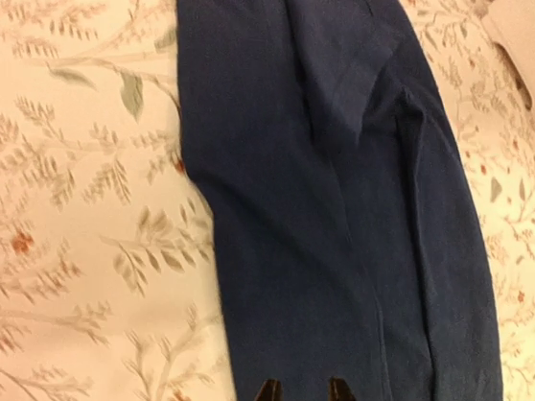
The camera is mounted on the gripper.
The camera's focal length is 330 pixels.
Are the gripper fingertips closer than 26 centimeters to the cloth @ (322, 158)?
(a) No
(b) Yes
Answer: b
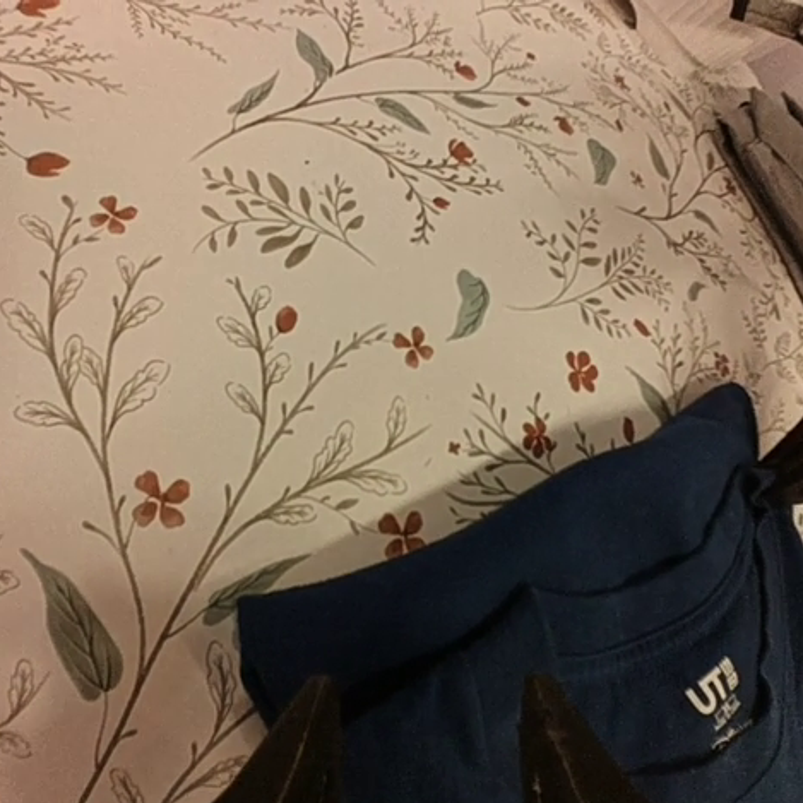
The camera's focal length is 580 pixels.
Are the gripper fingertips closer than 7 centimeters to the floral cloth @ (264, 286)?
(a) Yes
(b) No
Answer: b
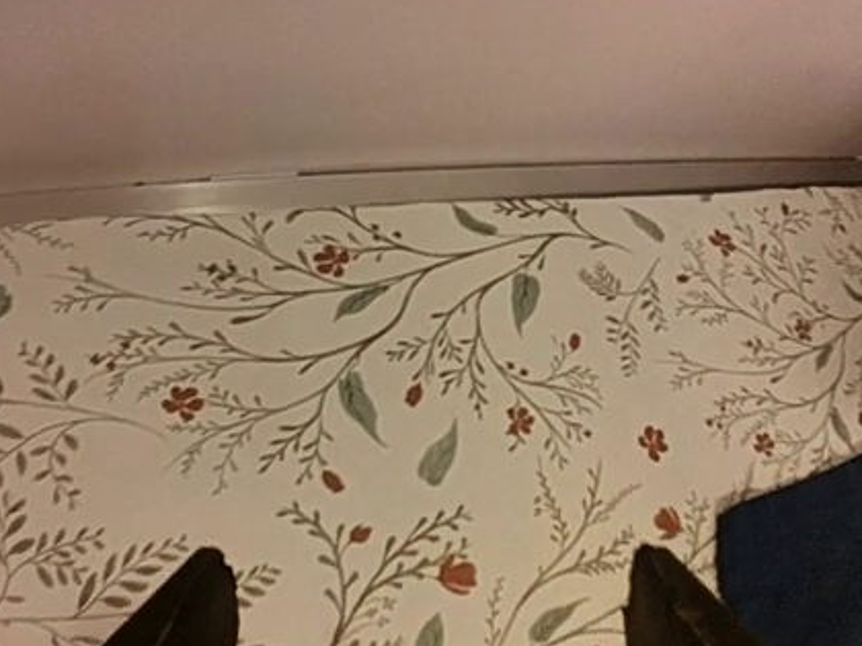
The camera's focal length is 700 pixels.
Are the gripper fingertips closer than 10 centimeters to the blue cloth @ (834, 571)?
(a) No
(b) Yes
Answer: a
